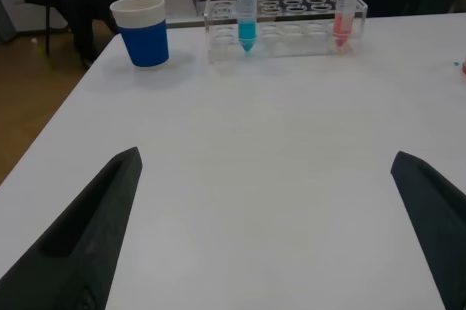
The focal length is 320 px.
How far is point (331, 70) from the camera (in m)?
0.476
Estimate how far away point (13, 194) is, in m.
0.317
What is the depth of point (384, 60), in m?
0.492
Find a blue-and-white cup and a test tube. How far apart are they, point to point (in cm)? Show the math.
Blue-and-white cup: pixel (138, 30), depth ≈ 45.5 cm
Test tube: pixel (247, 42), depth ≈ 49.9 cm
Gap in the image plane ≈ 15.5 cm
Depth gap = 49.9 - 45.5 = 4.4 cm
Distance = √(gap in the image plane² + depth gap²) = √(15.5² + 4.4²) = 16.1 cm
